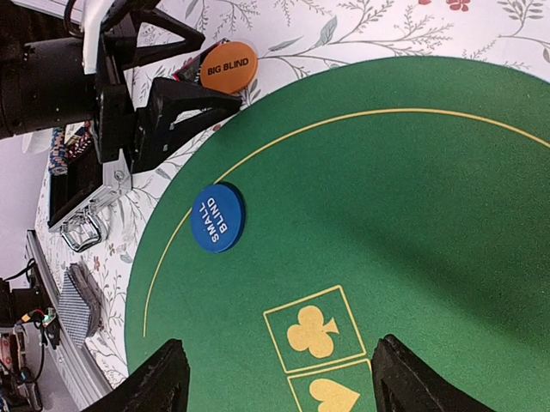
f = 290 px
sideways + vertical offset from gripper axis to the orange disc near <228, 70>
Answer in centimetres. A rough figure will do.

Left 4 cm; up 9 cm

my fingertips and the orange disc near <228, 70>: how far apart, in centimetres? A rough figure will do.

~20 cm

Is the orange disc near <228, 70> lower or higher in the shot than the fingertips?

Higher

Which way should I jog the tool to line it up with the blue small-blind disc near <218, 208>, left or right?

Left

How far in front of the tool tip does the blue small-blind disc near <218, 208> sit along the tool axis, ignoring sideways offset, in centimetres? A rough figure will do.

~12 cm

